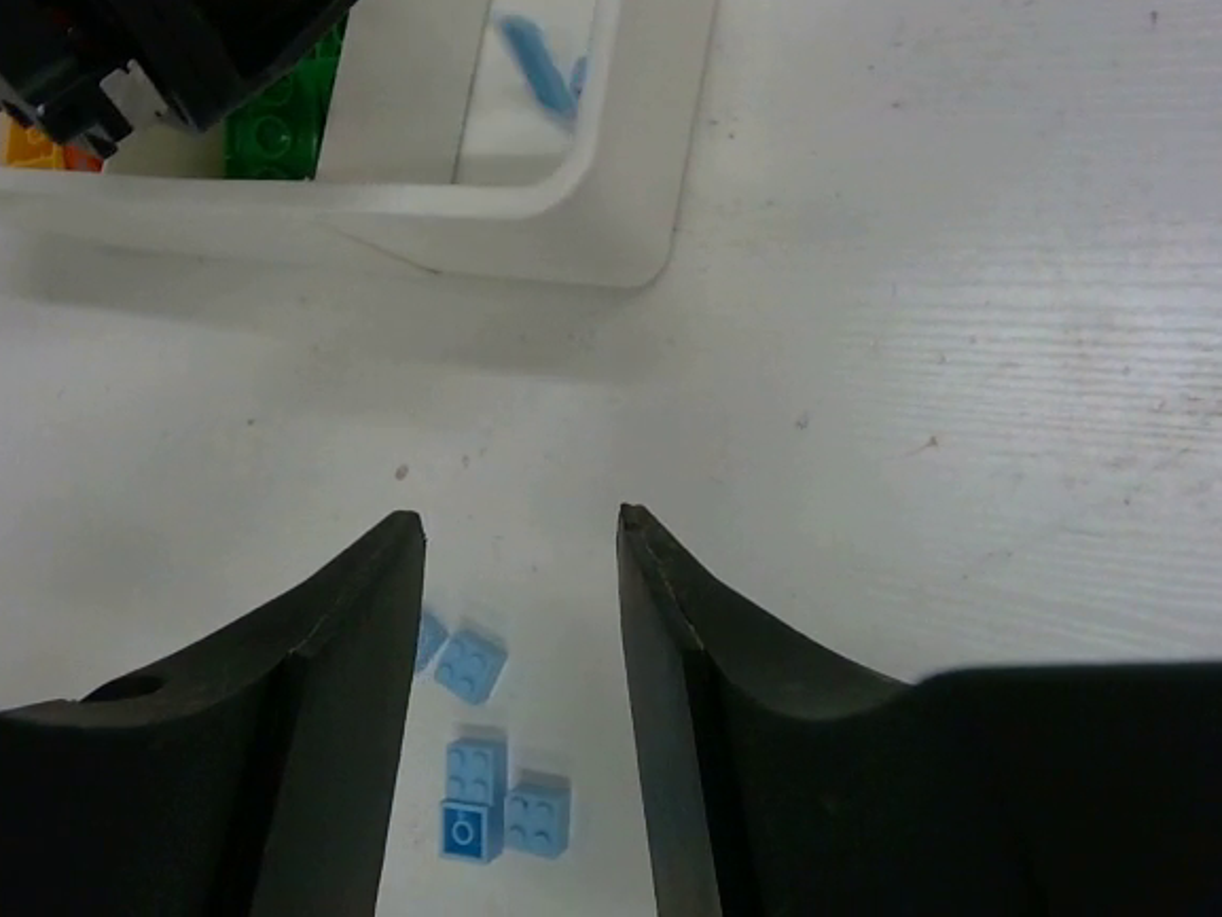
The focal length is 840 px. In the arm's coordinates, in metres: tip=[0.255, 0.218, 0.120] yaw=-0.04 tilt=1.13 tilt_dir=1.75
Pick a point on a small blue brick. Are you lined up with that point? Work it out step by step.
Small blue brick: pixel (471, 661)
Spot straight below the gripper: (680, 549)
Gap right in the image ≈ -0.062 m
Gap up in the image ≈ -0.031 m
Image right, in the arm's axes = (cos(yaw), sin(yaw)) = (cos(-0.04), sin(-0.04)) = (0.999, -0.040)
Image up, in the arm's axes = (-sin(yaw), cos(yaw)) = (0.040, 0.999)
Move = gap right × image right + gap up × image up = -0.062 × (0.999, -0.040) + (-0.031) × (0.040, 0.999) = (-0.063, -0.028) m
New position = tip + move = (0.255, 0.218) + (-0.063, -0.028) = (0.192, 0.190) m
Distance to move = √((-0.063)² + (-0.028)²) = 0.069 m
Lined up (within 0.02 m)? 0.069 ≥ 0.02, so no
